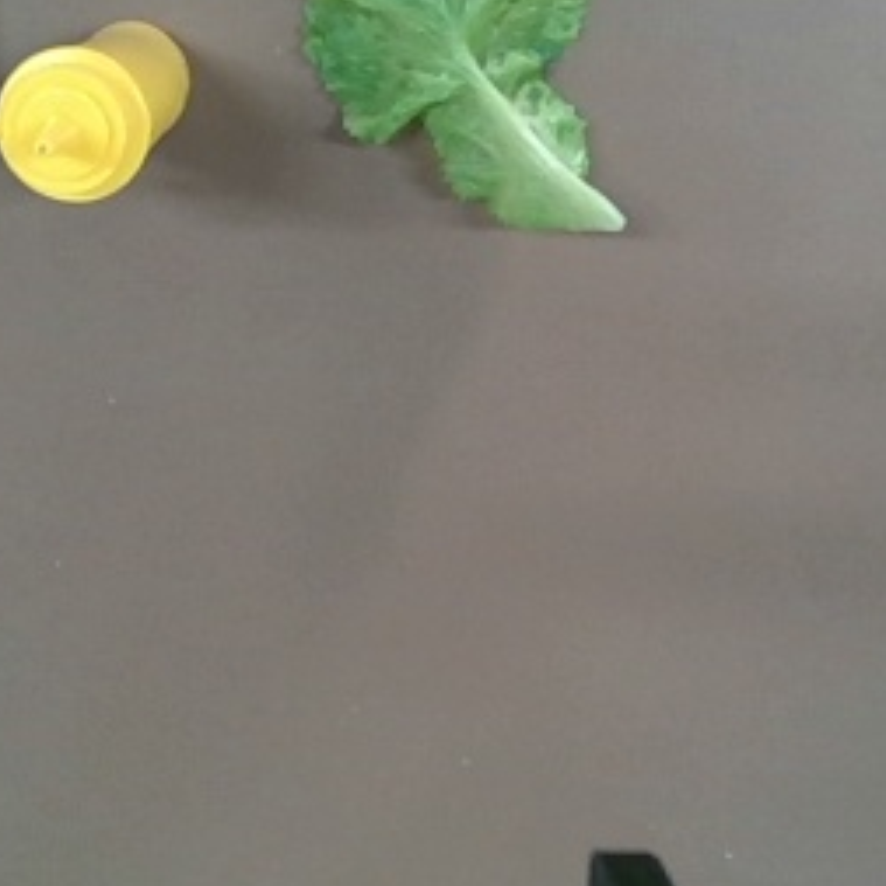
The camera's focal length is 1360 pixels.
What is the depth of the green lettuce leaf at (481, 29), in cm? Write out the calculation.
Physical size ≈ 10.9 cm
Opposite edges: (305, 51), (583, 18)
Apparent size = √((583 - 305)² + (51 - 18)²) = 280 px
Distance from the camera = focal length × physical size / apparent size = 1360 × 10.9 / 280 = 52.9 cm
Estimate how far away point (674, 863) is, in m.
0.650
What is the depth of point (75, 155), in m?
0.406
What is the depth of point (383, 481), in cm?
59.6
